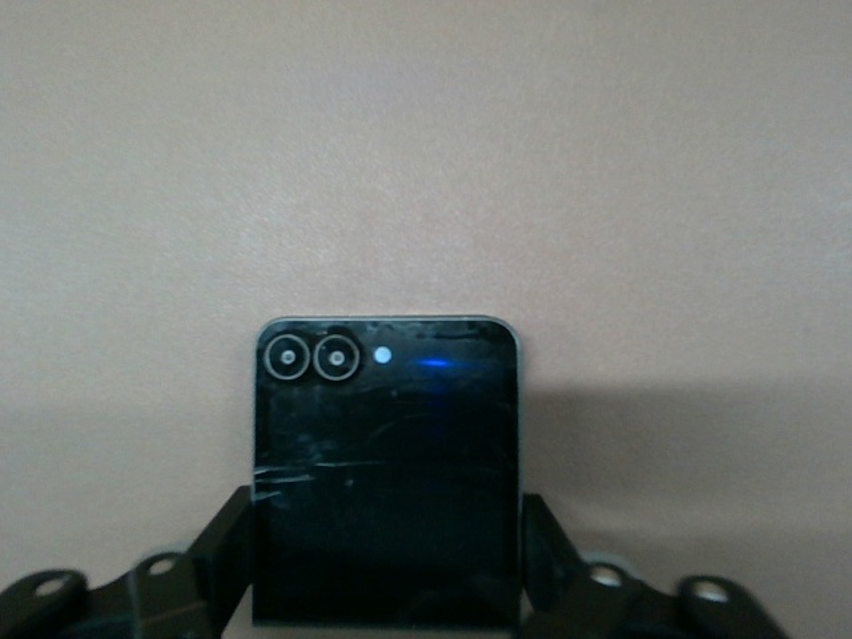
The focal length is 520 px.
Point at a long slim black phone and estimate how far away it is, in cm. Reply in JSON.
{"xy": [386, 486], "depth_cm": 13.6}
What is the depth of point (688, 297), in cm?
14.5
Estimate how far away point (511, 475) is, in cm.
13.5
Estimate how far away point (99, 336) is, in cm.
15.7
